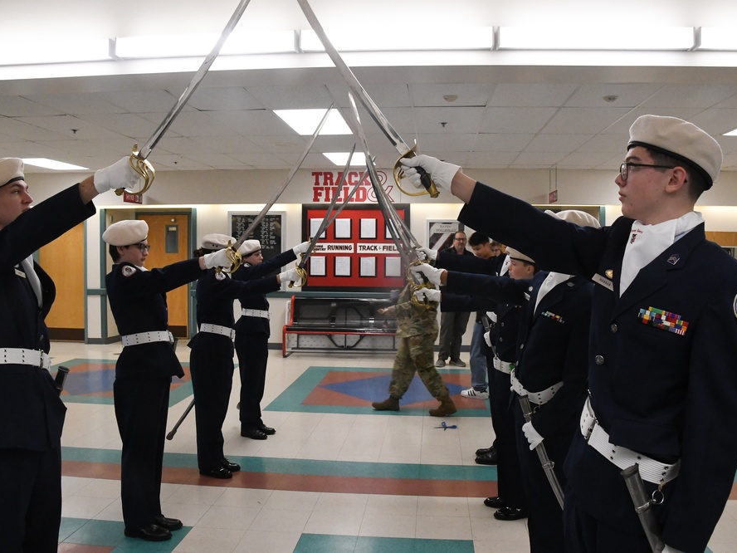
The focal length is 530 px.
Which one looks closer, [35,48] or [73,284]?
[35,48]

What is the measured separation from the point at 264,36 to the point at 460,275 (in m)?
2.32

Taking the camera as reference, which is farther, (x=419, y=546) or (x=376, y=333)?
(x=376, y=333)

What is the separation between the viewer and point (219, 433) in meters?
3.89

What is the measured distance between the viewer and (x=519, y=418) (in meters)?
2.40

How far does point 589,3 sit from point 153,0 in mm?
2784

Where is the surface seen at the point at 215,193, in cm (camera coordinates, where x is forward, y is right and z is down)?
(927, -264, -144)

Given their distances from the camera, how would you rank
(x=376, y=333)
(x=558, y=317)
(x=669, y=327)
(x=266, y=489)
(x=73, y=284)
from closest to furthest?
(x=669, y=327), (x=558, y=317), (x=266, y=489), (x=376, y=333), (x=73, y=284)

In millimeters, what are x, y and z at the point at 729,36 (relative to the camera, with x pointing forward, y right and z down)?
(3463, 2403, -1595)

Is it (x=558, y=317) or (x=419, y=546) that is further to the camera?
(x=419, y=546)

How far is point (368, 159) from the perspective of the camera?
2155mm

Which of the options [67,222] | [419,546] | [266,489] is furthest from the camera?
[266,489]

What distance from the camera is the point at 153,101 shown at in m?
4.92

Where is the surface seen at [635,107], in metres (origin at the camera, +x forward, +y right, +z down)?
(4.83, 2.47, -1.56)

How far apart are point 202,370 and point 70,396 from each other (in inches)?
124

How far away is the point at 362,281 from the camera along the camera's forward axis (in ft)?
30.1

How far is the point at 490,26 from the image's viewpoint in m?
3.55

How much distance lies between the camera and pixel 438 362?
791cm

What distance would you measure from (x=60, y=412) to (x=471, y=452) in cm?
319

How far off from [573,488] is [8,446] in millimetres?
1841

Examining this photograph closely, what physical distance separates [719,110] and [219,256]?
4.83 m

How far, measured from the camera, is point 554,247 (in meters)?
1.44

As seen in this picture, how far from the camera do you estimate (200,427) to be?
12.6 ft
